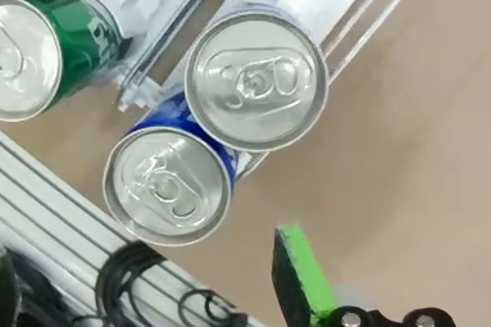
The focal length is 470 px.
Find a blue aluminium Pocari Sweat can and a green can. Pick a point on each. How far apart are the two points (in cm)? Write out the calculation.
Blue aluminium Pocari Sweat can: pixel (168, 173), depth: about 17.7 cm
Green can: pixel (26, 49), depth: about 17.5 cm
Gap in the image plane: about 7.4 cm
Depth gap = 17.7 - 17.5 = 0.2 cm
Straight-line distance = sqrt(gap in the image plane^2 + depth gap^2) = sqrt(7.4^2 + 0.2^2) = 7.4 cm
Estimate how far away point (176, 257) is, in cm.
35.0
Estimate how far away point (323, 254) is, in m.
0.330
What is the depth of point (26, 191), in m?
0.526
